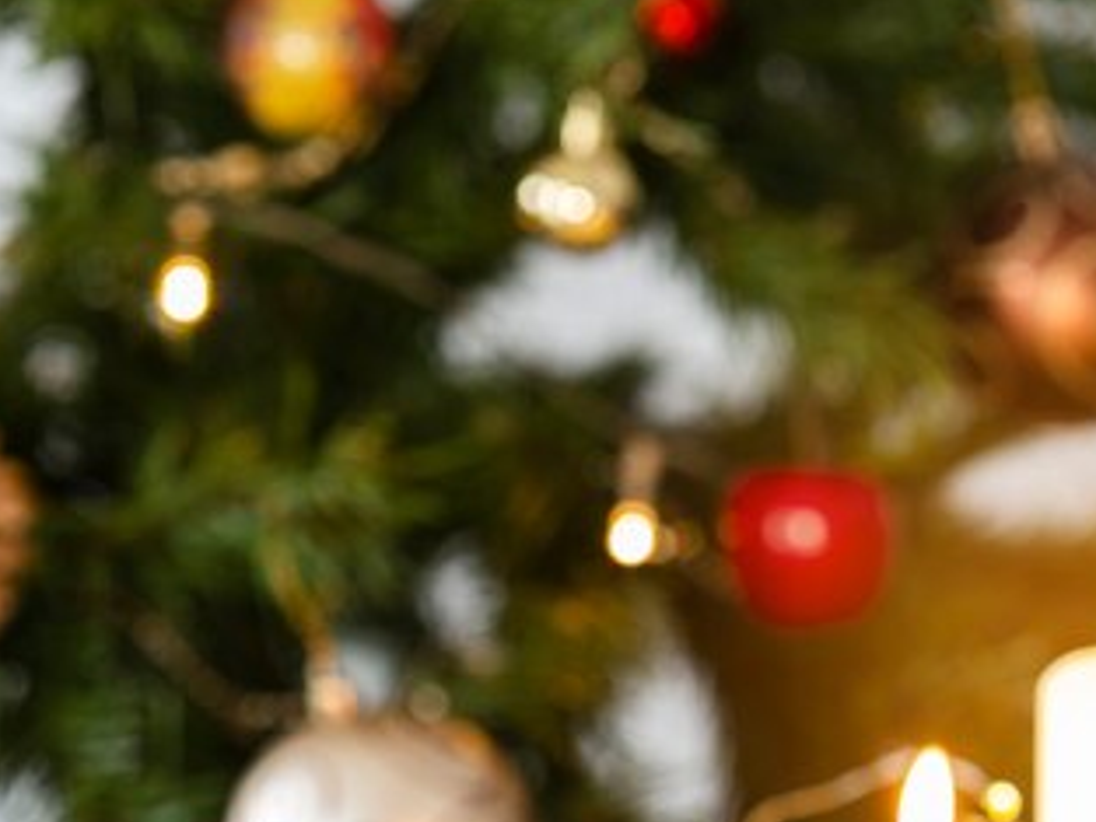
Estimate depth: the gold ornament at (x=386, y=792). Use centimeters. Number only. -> 151.7
